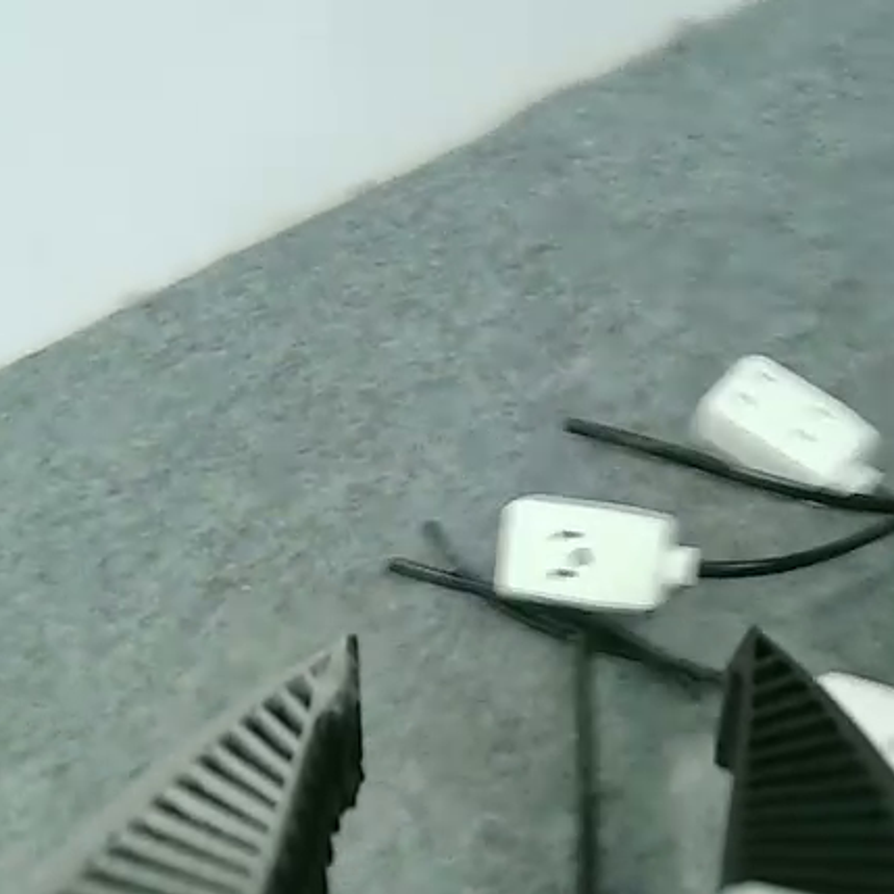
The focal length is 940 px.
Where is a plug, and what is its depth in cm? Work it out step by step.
Location: (580, 553)
Opposite edges: (499, 543), (697, 569)
Size in pixels = √((697 − 499)² + (569 − 543)²) = 200 px
Real size ≈ 6.0 cm
Distance from the camera = focal length × real size / size in pixels = 940 × 6.0 / 200 = 28.2 cm
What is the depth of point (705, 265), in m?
0.39
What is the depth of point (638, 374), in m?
0.36
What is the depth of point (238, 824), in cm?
8.9
